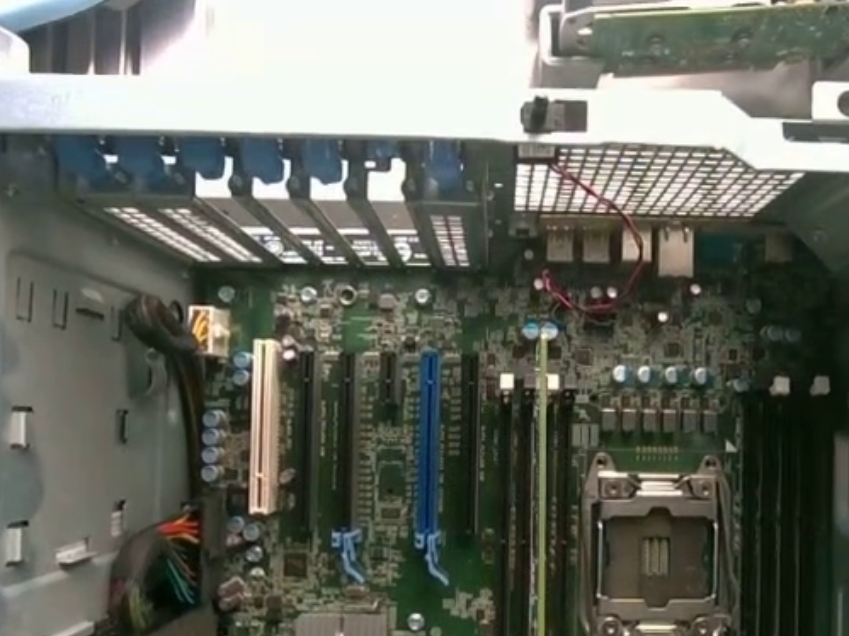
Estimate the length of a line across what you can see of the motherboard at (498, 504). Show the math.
Physical size ≈ 30.3 cm
Opposite edges: (231, 516), (822, 491)
Size in the image = √((822 − 231)² + (516 − 491)²) = 592 px
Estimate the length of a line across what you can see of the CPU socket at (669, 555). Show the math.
Physical size ≈ 7.7 cm
Opposite edges: (583, 554), (732, 556)
Size in the image = √((732 − 583)² + (556 − 554)²) = 149 px
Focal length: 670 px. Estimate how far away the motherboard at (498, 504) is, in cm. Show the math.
Distance = focal length × physical size ÷ size in the image = 670 × 30.3 ÷ 592 = 34.3 cm
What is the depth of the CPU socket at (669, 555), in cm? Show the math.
Distance = focal length × physical size ÷ size in the image = 670 × 7.7 ÷ 149 = 34.6 cm
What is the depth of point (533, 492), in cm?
33.4
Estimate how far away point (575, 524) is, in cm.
34.2
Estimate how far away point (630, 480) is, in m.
0.341
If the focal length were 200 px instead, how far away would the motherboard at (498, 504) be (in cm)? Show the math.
Distance = focal length × physical size ÷ size in the image = 200 × 30.3 ÷ 592 = 10.2 cm
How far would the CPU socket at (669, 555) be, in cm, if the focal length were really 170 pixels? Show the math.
Distance = focal length × physical size ÷ size in the image = 170 × 7.7 ÷ 149 = 8.8 cm
